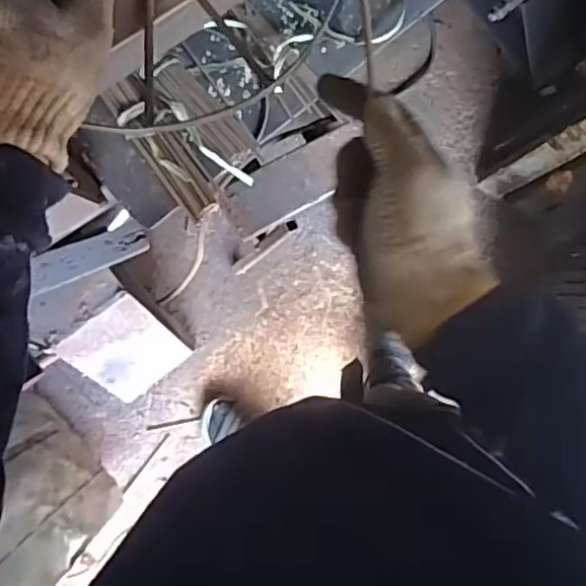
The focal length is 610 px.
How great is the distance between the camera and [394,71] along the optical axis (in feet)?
4.193

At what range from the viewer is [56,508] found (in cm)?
105.1

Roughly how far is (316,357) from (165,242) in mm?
398

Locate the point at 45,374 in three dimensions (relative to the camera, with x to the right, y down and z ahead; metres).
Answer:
(-0.489, 0.153, 1.313)

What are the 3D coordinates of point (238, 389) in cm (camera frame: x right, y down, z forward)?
(-10.5, 19.4, 132.3)

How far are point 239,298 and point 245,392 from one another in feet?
0.650

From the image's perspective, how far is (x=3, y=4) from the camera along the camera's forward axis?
28.8 centimetres

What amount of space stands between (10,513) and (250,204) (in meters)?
0.569

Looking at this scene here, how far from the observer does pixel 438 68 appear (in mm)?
1283

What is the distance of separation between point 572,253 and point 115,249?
0.914 meters

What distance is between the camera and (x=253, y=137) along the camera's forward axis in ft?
2.941

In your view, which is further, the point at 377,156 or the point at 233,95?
the point at 233,95

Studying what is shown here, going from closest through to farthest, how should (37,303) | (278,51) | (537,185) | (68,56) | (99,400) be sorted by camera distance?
1. (68,56)
2. (278,51)
3. (37,303)
4. (537,185)
5. (99,400)

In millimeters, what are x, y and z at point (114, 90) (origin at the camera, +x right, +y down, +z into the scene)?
(-250, -292, 868)

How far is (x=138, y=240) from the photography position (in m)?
1.040

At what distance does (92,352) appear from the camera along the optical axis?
1108 mm

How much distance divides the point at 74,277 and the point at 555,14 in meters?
1.056

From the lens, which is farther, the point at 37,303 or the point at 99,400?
the point at 99,400

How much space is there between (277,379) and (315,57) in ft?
2.257

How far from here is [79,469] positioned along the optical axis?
1.179m

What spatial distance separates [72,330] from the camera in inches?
42.15

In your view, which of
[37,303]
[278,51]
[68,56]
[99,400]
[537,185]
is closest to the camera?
[68,56]
